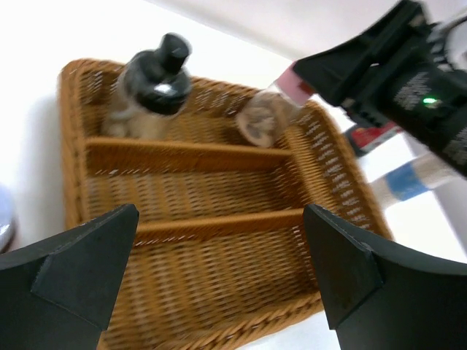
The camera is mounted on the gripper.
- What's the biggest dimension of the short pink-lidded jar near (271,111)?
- 9.7 centimeters
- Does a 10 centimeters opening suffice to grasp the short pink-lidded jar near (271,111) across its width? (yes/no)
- Yes
